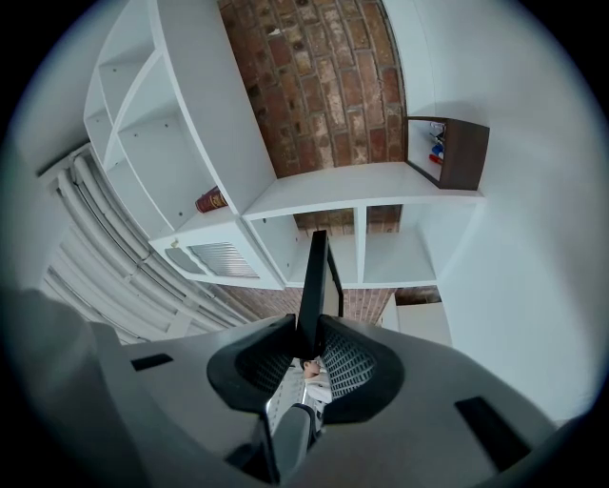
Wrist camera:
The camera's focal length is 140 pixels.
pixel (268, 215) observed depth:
28.3 cm.
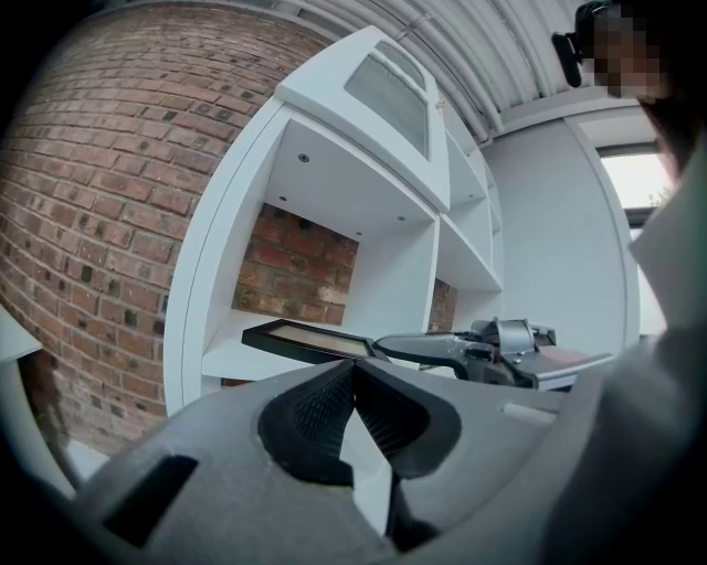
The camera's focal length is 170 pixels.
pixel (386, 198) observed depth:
23.3 cm.
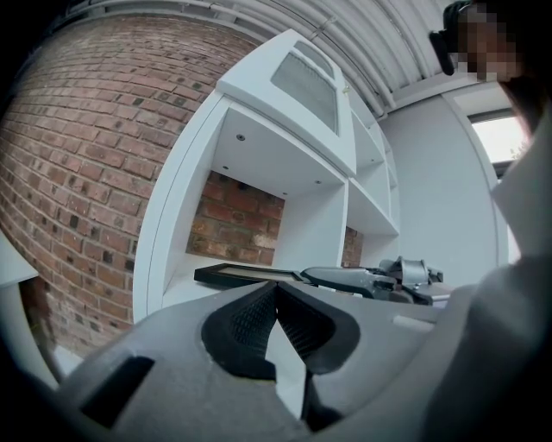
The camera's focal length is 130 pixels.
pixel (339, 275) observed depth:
13.0 cm.
